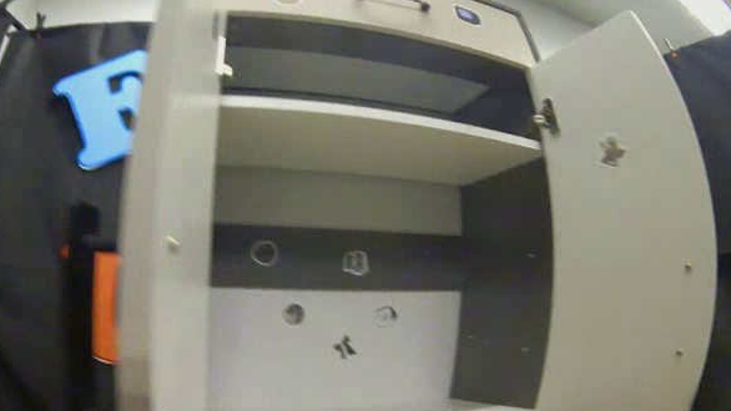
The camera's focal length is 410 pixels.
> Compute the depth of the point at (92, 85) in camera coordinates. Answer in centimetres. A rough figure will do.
69
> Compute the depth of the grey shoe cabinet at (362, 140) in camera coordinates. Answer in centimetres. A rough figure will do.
52
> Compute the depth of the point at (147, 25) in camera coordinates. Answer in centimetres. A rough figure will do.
79
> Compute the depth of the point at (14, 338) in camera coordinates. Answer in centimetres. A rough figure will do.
49
